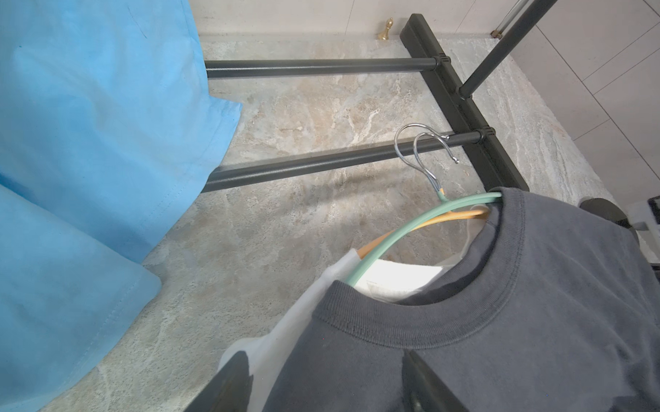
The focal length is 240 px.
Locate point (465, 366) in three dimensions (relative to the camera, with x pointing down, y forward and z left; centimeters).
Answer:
(9.5, 14.9, -8.5)

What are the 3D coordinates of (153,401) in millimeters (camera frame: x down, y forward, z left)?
(155, 197, 149)

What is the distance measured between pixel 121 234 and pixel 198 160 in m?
0.099

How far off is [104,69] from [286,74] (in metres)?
0.217

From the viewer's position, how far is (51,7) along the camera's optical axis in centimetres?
17.2

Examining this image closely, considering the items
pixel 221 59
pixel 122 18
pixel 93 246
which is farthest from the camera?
pixel 221 59

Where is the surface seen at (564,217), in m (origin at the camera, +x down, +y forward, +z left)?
(0.010, 0.230, -0.220)

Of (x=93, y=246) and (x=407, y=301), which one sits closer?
(x=407, y=301)

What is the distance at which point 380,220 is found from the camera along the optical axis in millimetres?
329

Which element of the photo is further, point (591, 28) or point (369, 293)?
point (591, 28)

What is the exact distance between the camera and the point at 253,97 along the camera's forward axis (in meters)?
0.352

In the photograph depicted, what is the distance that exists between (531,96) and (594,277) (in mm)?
510

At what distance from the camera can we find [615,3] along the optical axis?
496 millimetres

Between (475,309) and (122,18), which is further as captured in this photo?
(122,18)

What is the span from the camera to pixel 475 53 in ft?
1.872

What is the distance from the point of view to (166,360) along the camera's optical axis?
0.210m

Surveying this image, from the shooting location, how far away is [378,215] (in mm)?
332

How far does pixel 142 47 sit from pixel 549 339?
412 millimetres

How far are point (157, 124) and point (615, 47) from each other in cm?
81.2

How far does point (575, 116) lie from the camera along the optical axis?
571mm

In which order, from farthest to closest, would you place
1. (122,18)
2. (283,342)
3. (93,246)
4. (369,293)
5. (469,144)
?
(469,144) → (122,18) → (93,246) → (369,293) → (283,342)

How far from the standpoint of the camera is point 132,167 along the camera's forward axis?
0.216 metres

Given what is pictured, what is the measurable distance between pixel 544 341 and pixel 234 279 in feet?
0.878
